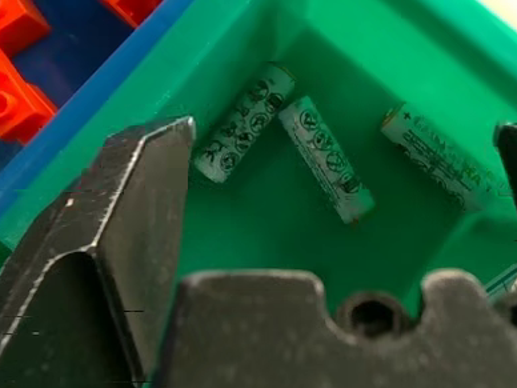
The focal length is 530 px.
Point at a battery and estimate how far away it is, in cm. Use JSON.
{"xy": [303, 122], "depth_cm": 18.2}
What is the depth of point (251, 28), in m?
0.142
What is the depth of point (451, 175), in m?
0.185
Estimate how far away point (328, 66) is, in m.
0.193
